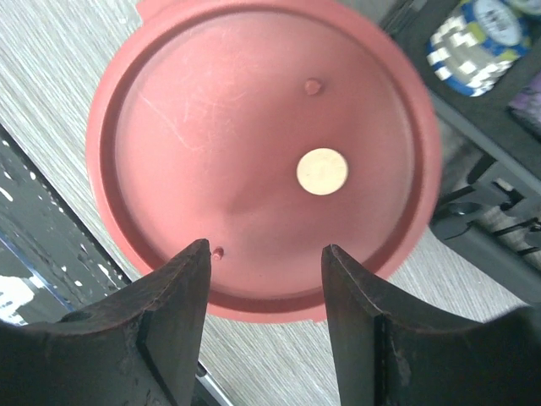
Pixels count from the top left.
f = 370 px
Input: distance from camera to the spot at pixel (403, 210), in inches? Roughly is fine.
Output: 6
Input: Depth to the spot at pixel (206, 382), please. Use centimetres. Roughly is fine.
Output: 34
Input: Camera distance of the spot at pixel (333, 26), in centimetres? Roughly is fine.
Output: 13
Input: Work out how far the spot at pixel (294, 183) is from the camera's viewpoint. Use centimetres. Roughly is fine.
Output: 16
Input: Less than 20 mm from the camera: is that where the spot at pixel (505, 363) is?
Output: nope
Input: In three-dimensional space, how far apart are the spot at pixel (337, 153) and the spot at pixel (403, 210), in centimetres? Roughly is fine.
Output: 4
